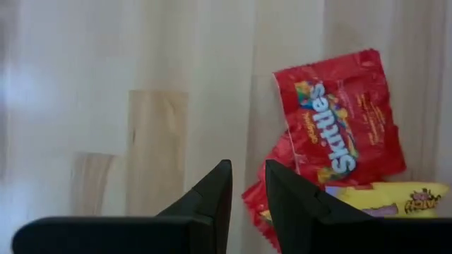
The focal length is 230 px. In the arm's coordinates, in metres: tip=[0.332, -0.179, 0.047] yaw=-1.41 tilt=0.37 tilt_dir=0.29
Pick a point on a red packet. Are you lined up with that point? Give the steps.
Red packet: pixel (335, 91)
Where the gripper would land: (246, 157)
Gap right in the picture: about 0.057 m
Gap up in the picture: about 0.043 m
Picture right, in the arm's axes = (cos(yaw), sin(yaw)) = (cos(-1.41), sin(-1.41)) = (0.160, -0.987)
Picture up, in the arm's axes = (-sin(yaw), cos(yaw)) = (0.987, 0.160)
Move = gap right * picture right + gap up * picture up = 0.057 * (0.160, -0.987) + 0.043 * (0.987, 0.160) = (0.052, -0.049) m
Target = tip + move = (0.332, -0.179) + (0.052, -0.049) = (0.384, -0.228) m
Distance to move = sqrt(0.052^2 + (-0.049)^2) = 0.071 m
Lined up (within 0.02 m)? 0.071 >= 0.02, so no
